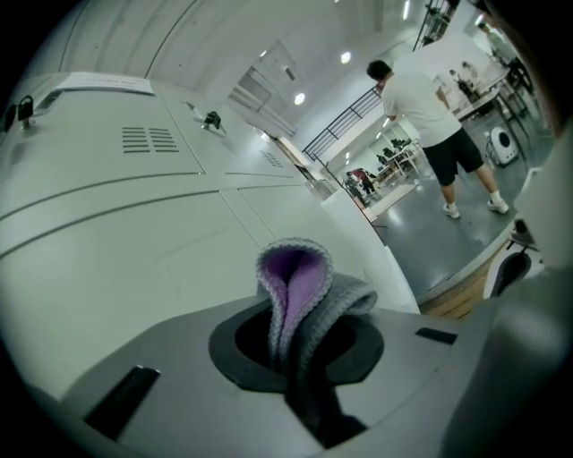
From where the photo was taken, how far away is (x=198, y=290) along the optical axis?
73 mm

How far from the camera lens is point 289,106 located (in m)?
4.109

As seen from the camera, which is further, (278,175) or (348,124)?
(348,124)

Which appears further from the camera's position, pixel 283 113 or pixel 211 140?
pixel 283 113

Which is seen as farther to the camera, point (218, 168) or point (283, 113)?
point (283, 113)

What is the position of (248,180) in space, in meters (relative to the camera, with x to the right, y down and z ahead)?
(-0.063, -0.073, 0.198)

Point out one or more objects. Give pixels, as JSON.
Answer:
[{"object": "person", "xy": [431, 107]}, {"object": "cloth", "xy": [295, 274]}, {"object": "pale door", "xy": [134, 241]}]

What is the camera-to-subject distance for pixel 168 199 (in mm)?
89

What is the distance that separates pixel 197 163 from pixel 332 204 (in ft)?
1.273

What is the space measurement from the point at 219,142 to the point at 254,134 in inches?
9.68

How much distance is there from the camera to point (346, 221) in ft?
1.432

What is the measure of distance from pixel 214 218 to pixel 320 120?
6.795m

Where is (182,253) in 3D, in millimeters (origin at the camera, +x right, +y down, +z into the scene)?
(-74, 18, 78)

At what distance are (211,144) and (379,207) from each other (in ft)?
12.047

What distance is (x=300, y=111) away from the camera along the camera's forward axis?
4.630 metres

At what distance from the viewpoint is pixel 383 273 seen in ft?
1.565

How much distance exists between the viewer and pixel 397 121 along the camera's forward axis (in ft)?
12.897

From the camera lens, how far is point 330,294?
58 millimetres
